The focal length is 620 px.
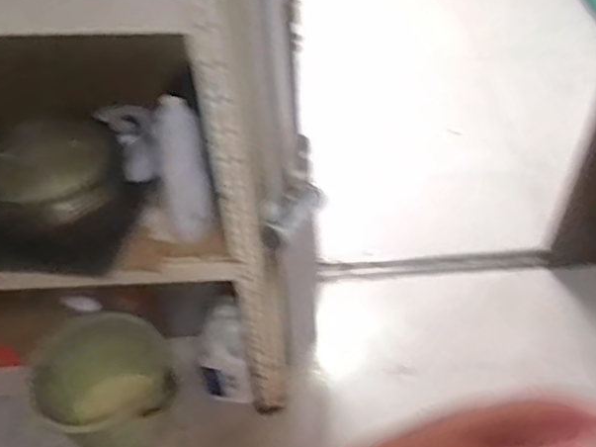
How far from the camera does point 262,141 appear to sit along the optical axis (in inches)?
40.79

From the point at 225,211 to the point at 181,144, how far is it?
14.9 centimetres

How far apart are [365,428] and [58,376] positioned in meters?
0.74

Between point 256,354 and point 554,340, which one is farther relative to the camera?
point 554,340

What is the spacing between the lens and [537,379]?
1572mm

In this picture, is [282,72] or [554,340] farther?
[554,340]

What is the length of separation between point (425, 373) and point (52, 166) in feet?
3.43

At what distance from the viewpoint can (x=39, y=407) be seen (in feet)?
4.54

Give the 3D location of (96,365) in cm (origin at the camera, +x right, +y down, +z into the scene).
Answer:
(-46.1, 32.7, 146.9)

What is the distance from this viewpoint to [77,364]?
1450mm

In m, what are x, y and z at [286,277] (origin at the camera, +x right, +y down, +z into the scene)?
(-0.023, 0.109, 1.251)

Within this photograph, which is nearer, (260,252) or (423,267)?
(260,252)

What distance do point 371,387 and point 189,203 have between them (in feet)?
2.51

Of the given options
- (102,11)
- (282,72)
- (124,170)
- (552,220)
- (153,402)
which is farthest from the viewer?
(552,220)

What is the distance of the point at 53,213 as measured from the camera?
3.812 feet

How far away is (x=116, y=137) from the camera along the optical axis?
3.984 ft

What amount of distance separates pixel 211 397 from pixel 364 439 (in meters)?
0.40

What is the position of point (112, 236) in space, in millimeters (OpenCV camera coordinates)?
(-383, 28, 1325)

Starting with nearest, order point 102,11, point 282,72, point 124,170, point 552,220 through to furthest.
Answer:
point 102,11 → point 282,72 → point 124,170 → point 552,220

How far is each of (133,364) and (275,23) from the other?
905 millimetres

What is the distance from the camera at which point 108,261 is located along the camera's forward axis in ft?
4.39

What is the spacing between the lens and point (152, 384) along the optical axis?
152.0cm

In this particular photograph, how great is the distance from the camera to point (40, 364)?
1.41 meters
